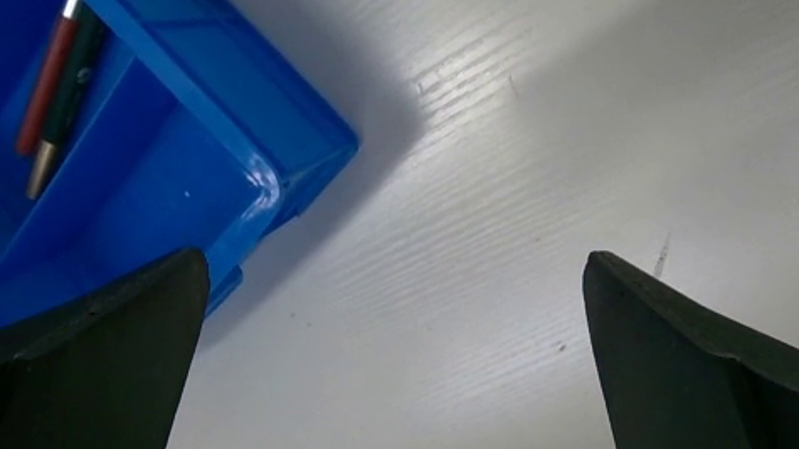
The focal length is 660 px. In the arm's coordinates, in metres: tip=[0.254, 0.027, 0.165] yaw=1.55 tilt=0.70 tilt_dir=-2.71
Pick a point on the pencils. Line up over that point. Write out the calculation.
Pencils: pixel (47, 100)
Going straight down, the gripper lands at: (528, 142)
Error right in the image ≈ -0.251 m
Error up in the image ≈ 0.011 m
Image right, in the arm's axes = (cos(yaw), sin(yaw)) = (cos(1.55), sin(1.55)) = (0.021, 1.000)
Image up, in the arm's axes = (-sin(yaw), cos(yaw)) = (-1.000, 0.021)
Move = error right × image right + error up × image up = -0.251 × (0.021, 1.000) + 0.011 × (-1.000, 0.021) = (-0.016, -0.251) m
New position = tip + move = (0.254, 0.027) + (-0.016, -0.251) = (0.238, -0.224) m
Distance to move = √((-0.016)² + (-0.251)²) = 0.252 m
Already lined up (within 0.02 m)? 0.252 ≥ 0.02, so no
